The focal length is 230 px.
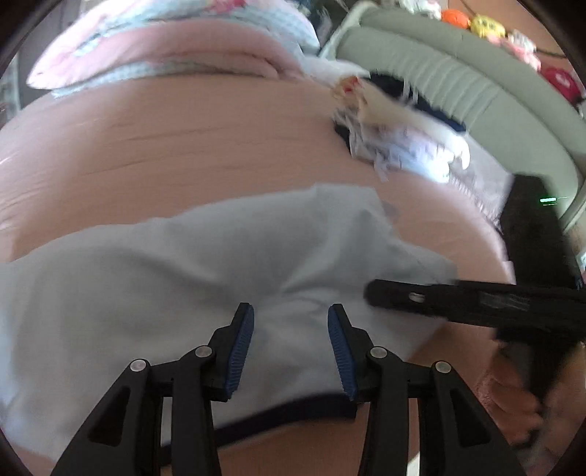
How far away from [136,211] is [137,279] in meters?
0.06

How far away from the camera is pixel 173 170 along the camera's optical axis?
170 mm

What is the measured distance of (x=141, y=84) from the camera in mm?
316

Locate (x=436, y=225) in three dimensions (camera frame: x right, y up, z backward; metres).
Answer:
(0.176, 0.029, -0.231)

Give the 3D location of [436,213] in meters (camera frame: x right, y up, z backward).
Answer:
(0.191, 0.047, -0.249)

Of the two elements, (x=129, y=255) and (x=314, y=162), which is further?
(x=314, y=162)

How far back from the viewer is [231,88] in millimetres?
339

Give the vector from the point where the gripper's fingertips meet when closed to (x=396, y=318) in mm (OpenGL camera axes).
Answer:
(77, -16, -17)

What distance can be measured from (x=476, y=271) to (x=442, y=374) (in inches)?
9.05

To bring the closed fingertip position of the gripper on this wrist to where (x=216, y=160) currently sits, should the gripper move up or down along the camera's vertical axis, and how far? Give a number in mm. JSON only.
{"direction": "up", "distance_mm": 117}

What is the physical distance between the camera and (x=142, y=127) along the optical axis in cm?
20.2

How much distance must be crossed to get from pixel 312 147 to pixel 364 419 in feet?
0.88

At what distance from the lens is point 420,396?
0.197 ft

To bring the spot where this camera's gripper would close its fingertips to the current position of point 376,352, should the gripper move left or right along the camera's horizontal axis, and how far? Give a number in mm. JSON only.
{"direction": "right", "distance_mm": 32}

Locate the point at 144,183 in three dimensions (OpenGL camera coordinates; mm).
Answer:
(-121, 54, -153)

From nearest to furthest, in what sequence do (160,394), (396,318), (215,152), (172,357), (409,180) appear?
(160,394)
(172,357)
(396,318)
(215,152)
(409,180)

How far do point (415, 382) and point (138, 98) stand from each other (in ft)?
1.60

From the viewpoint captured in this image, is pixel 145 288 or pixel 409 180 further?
pixel 409 180

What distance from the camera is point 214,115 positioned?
0.25 meters

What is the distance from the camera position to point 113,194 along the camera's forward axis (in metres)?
0.14

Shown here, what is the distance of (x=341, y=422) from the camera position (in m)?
0.10

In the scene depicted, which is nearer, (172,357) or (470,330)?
(172,357)

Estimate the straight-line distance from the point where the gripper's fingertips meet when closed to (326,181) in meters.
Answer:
0.14

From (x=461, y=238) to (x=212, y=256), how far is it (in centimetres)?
29.3

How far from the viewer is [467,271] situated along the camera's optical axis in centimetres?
20.0

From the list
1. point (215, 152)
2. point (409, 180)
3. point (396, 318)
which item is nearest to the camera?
point (396, 318)

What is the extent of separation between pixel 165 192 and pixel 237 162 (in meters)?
0.07
